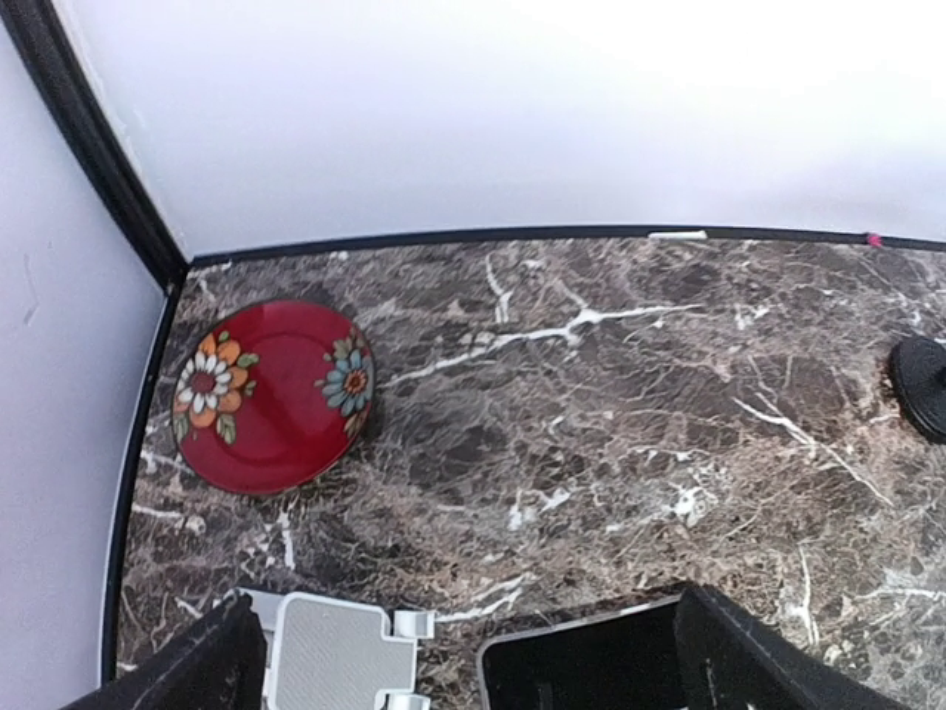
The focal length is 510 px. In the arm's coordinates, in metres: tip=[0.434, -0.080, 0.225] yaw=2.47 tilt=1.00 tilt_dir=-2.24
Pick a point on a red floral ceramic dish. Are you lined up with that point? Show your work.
Red floral ceramic dish: at (274, 391)
Where the gripper would land if lowered vertically: (473, 646)
Gap right in the picture ≈ -0.142 m
Gap up in the picture ≈ 0.169 m
Picture right, in the arm's axes = (cos(yaw), sin(yaw)) = (cos(2.47), sin(2.47)) = (-0.783, 0.622)
Picture up, in the arm's axes = (-sin(yaw), cos(yaw)) = (-0.622, -0.783)
Move = gap right * picture right + gap up * picture up = -0.142 * (-0.783, 0.622) + 0.169 * (-0.622, -0.783) = (0.006, -0.221) m
Goal = tip + move = (0.434, -0.080) + (0.006, -0.221) = (0.440, -0.301) m
Length of the move = sqrt(0.006^2 + (-0.221)^2) = 0.221 m
Lined up (within 0.02 m)? 0.221 >= 0.02, so no
